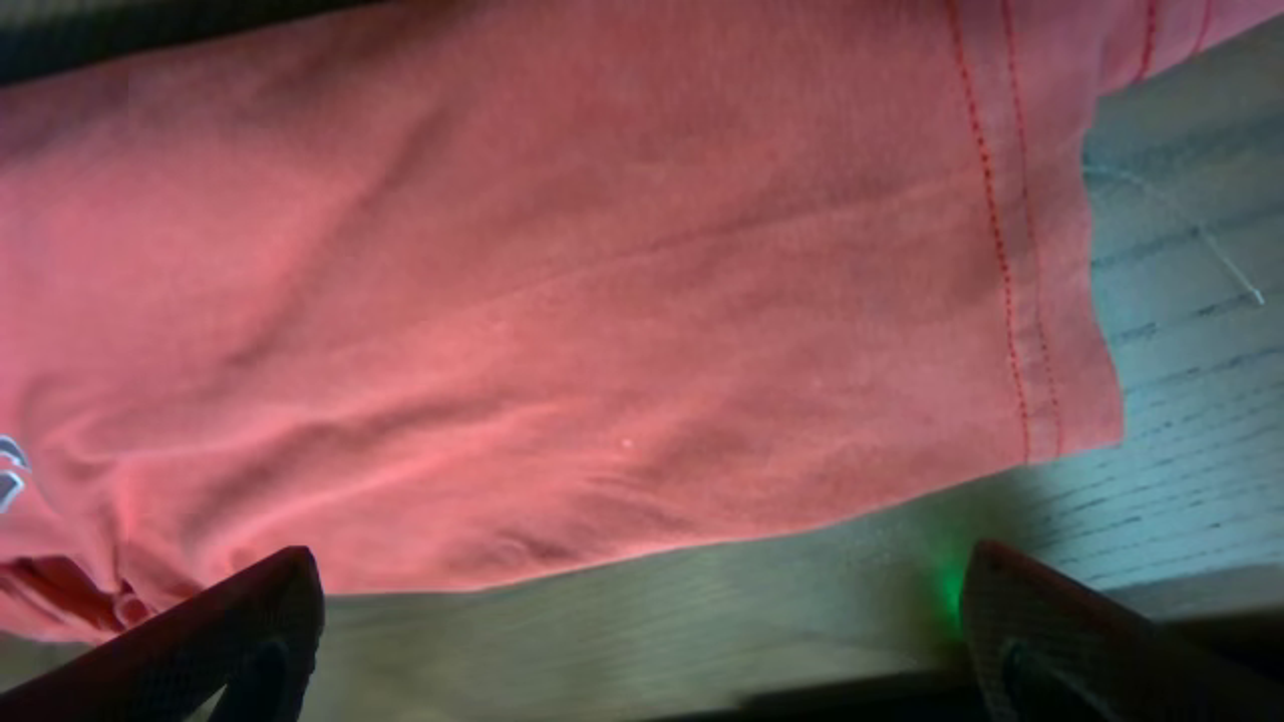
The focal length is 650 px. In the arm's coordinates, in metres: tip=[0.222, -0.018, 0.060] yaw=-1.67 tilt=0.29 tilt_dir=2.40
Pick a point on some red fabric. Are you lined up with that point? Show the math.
Red fabric: pixel (514, 291)
Spot straight below the gripper: (688, 343)
Error right in the image ≈ -0.040 m
Error up in the image ≈ 0.008 m
Image right, in the arm's axes = (cos(yaw), sin(yaw)) = (cos(-1.67), sin(-1.67)) = (-0.099, -0.995)
Image up, in the arm's axes = (-sin(yaw), cos(yaw)) = (0.995, -0.099)
Move = error right * image right + error up * image up = -0.040 * (-0.099, -0.995) + 0.008 * (0.995, -0.099) = (0.012, 0.039) m
Target = tip + move = (0.222, -0.018) + (0.012, 0.039) = (0.234, 0.021) m
Length of the move = sqrt(0.012^2 + 0.039^2) = 0.041 m
Lined up (within 0.02 m)? 0.041 >= 0.02, so no
